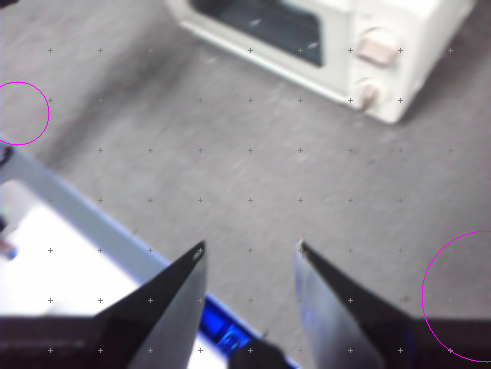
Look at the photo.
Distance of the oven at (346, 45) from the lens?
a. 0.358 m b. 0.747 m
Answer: a. 0.358 m
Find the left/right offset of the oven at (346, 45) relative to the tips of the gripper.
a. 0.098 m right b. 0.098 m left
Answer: a. 0.098 m right
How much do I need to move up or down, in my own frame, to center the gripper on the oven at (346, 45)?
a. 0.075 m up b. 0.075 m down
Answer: a. 0.075 m up
